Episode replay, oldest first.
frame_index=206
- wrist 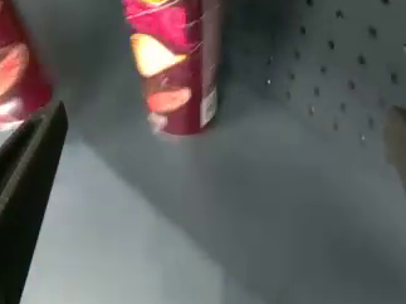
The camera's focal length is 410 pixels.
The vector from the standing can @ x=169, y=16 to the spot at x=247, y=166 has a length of 154 mm.
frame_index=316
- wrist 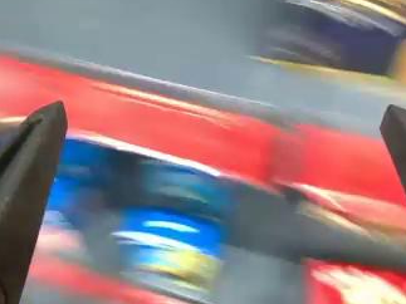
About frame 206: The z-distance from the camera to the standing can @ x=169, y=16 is 264 mm.
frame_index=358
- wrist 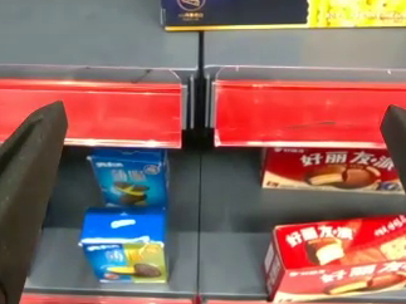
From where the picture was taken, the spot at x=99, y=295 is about 590 mm away.
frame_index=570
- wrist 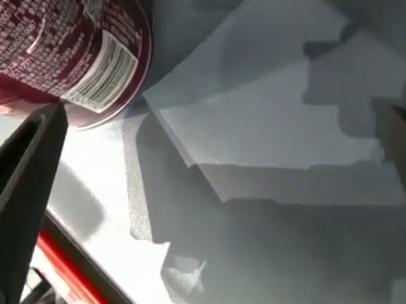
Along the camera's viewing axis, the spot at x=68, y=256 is 160 mm out.
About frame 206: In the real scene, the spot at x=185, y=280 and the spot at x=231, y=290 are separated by 34 mm, point to point.
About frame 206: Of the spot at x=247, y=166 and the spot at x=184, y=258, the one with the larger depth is the spot at x=247, y=166.
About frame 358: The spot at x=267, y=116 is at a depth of 252 mm.
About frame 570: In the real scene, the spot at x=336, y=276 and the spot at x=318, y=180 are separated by 36 mm, point to point.
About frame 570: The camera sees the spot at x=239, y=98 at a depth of 169 mm.
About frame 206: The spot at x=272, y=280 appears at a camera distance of 306 mm.
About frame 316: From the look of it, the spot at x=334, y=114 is 236 mm from the camera.
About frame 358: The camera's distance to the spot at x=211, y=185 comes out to 682 mm.
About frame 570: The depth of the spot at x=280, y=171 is 162 mm.
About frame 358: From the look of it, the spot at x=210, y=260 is 619 mm from the camera.
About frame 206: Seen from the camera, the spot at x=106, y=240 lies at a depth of 320 mm.
